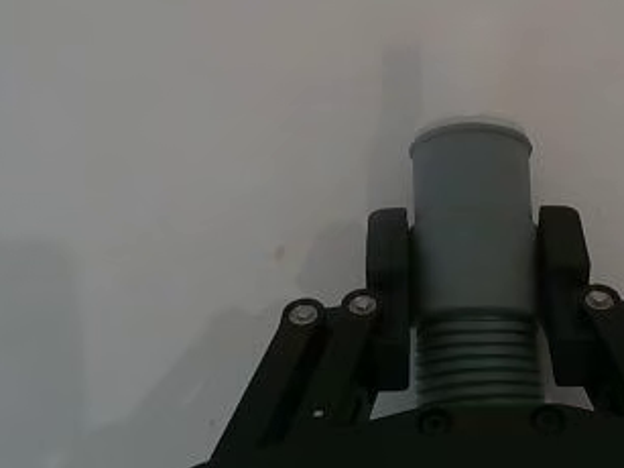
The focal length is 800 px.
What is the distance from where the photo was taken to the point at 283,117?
160mm

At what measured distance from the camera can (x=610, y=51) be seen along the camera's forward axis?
144mm

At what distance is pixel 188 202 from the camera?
0.16 m

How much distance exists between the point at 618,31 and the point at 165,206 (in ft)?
0.30

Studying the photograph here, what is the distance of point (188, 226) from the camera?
0.509ft

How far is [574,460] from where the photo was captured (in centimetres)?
10.1

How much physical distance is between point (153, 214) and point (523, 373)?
0.242ft

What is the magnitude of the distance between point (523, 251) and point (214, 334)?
0.06 m

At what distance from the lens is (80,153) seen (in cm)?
16.2

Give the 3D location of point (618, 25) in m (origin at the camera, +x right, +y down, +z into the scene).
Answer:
(0.059, -0.040, 0.145)

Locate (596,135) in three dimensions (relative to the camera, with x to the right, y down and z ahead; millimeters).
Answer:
(52, -18, 139)

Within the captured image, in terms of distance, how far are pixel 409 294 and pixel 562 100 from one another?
0.149ft

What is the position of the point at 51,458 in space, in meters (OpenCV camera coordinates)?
(-0.042, 0.037, 0.146)

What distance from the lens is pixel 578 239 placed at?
0.14 m

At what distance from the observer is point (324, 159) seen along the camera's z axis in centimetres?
15.6

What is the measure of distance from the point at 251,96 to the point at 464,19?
4.6 cm

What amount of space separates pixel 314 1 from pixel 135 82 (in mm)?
40

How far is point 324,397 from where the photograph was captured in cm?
12.6
